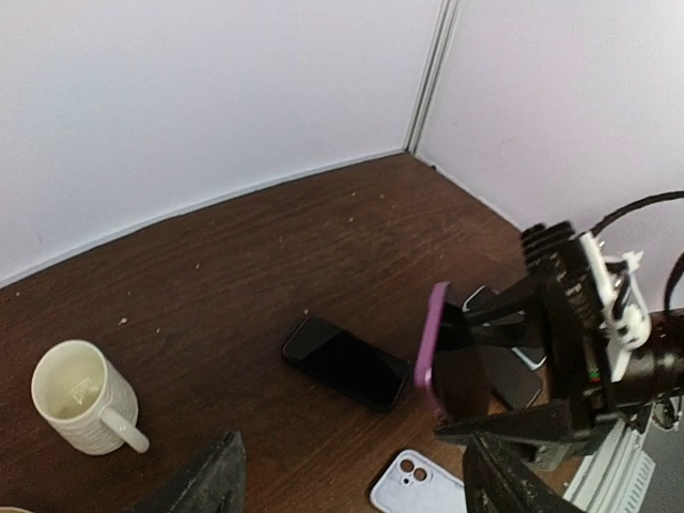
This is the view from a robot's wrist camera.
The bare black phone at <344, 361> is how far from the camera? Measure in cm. about 42.7 cm
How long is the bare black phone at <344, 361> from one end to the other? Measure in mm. about 151 mm
